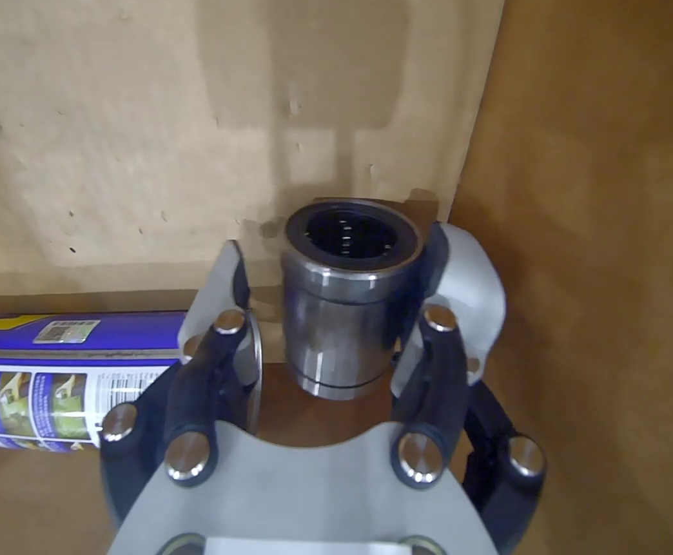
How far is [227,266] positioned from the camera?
10.7cm

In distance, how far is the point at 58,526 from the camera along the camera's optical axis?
0.130 meters

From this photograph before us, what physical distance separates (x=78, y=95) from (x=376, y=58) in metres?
0.109

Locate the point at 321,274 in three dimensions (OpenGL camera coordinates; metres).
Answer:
(-0.005, 0.000, -0.095)

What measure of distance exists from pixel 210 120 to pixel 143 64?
0.093ft

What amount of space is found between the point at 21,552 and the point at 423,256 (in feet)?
0.699

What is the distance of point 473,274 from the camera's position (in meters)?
0.093

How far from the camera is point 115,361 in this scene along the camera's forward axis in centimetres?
12.5

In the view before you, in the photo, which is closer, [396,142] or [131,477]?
[131,477]

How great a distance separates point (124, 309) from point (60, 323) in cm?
3.0

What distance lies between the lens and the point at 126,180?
11.9cm

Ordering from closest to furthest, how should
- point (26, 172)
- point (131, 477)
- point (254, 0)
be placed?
point (131, 477) < point (254, 0) < point (26, 172)

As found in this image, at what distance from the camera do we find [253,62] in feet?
0.315

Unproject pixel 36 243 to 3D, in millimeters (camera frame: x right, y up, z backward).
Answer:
(-146, 15, -134)

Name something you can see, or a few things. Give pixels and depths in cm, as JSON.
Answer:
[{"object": "upright steel cylinder", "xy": [340, 315], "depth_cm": 10.2}]

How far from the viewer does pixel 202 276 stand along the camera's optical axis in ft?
0.498

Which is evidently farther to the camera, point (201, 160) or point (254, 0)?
point (201, 160)

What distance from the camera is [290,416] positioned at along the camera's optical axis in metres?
0.178
